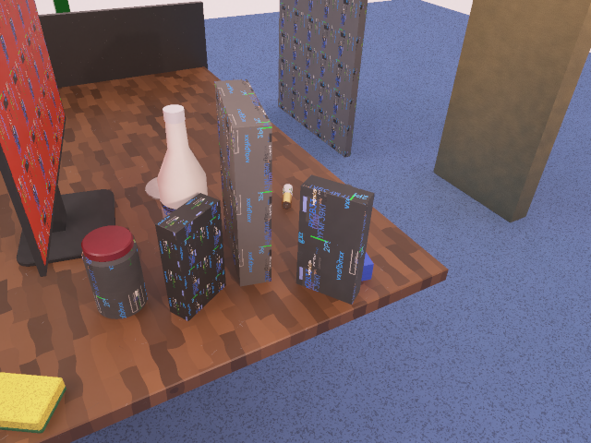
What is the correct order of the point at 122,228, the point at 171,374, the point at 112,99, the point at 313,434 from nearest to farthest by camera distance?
the point at 171,374, the point at 122,228, the point at 313,434, the point at 112,99

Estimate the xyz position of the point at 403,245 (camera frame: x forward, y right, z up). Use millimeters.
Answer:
(943, 210, -48)

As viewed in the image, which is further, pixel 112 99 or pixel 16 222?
pixel 112 99

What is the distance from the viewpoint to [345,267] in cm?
77.1

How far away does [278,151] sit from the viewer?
1.238 metres

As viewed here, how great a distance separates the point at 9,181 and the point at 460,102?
7.009 feet

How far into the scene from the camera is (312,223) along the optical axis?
757 mm

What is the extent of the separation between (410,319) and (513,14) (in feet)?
4.260

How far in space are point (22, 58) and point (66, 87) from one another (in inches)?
33.55

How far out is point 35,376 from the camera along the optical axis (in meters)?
0.650

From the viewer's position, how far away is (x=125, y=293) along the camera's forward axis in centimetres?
73.7

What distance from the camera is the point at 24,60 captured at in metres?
0.775

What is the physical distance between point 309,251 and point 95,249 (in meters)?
0.325

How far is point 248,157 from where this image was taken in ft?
2.277

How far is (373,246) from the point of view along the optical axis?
3.076 ft

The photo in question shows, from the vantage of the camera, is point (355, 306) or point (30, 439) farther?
point (355, 306)

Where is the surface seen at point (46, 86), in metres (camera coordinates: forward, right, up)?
(0.930, -0.478, 0.260)

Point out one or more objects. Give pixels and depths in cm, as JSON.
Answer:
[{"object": "monitor", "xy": [39, 147], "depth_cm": 77.7}, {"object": "battery", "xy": [287, 197], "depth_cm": 103.2}, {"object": "box", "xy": [246, 178], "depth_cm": 71.3}]
